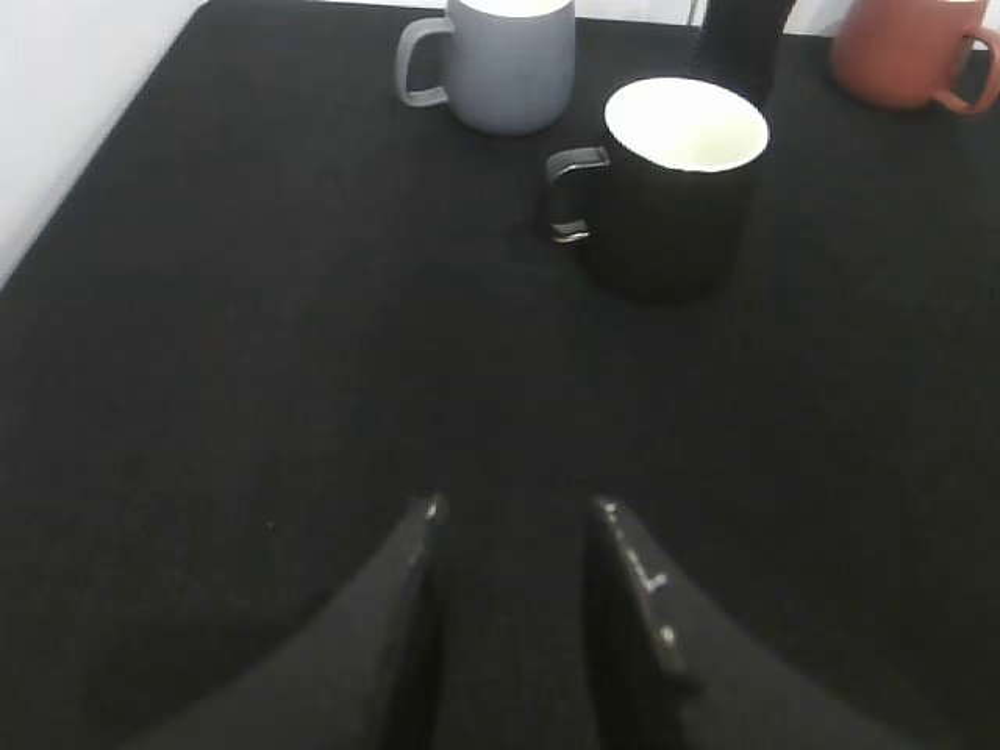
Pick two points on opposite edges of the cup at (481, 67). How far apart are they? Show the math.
Physical size ≈ 11.4 cm
Endpoints: (396, 67), (574, 67)
Size in the image = 574 - 396 = 178 px
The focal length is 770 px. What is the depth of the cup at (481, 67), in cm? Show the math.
Depth = focal length × physical size / size in the image = 770 × 11.4 / 178 = 49.3 cm
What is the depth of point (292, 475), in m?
0.324
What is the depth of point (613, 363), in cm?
37.6
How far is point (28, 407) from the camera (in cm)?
34.3
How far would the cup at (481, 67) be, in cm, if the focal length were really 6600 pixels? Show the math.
Depth = focal length × physical size / size in the image = 6600 × 11.4 / 178 = 422.7 cm
